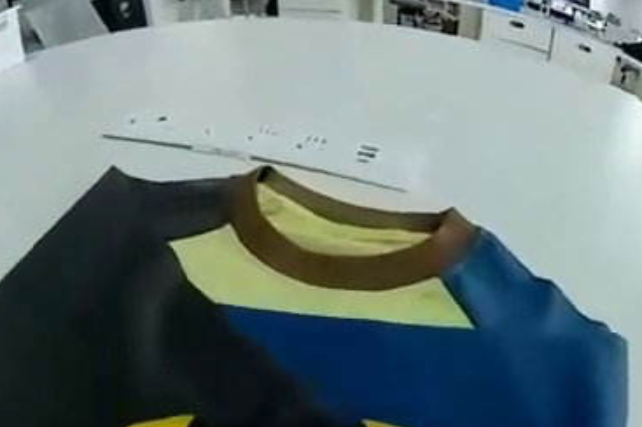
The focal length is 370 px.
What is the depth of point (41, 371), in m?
0.137
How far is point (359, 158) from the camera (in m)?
0.255
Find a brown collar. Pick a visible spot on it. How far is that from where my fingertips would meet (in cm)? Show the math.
Where the fingertips would meet: pixel (302, 401), depth ≈ 12.8 cm
Brown collar: pixel (425, 259), depth ≈ 17.4 cm
Ahead = object depth - fingertip depth = 17.4 - 12.8 = 4.6 cm
Right of the fingertips ≈ 6.6 cm
Down from the fingertips ≈ -5.1 cm
Total distance = √(ahead² + right² + down²) = √(4.6² + 6.6² + (-5.1)²) = 9.5 cm
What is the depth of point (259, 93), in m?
0.365
